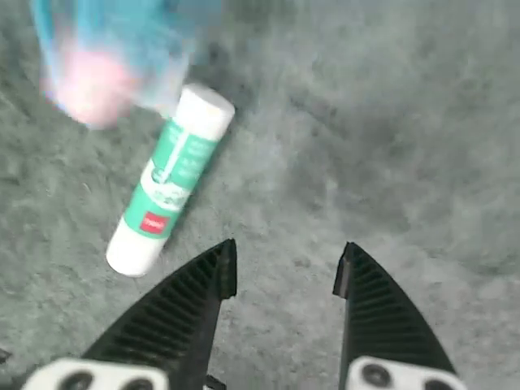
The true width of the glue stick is 20 millimeters.
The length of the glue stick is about 84 millimeters.
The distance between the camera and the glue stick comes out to 137 millimeters.
